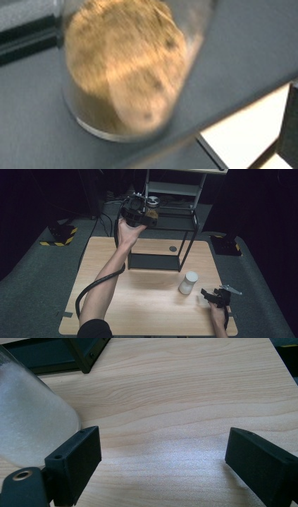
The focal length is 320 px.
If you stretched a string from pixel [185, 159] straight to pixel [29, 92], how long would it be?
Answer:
~324 mm
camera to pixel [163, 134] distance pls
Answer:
~211 mm
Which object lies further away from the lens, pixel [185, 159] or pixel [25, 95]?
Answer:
pixel [185, 159]
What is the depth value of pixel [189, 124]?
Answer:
~219 mm
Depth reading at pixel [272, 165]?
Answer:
~526 mm
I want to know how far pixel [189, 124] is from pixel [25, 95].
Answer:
~118 mm
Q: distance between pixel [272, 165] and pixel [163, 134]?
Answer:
~373 mm
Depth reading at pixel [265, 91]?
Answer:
~249 mm
